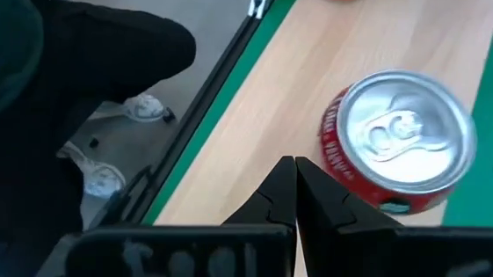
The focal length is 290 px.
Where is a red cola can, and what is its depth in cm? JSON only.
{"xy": [398, 137], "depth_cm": 12.4}
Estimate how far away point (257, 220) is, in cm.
6.1
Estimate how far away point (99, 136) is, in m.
1.088
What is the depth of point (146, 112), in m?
1.006
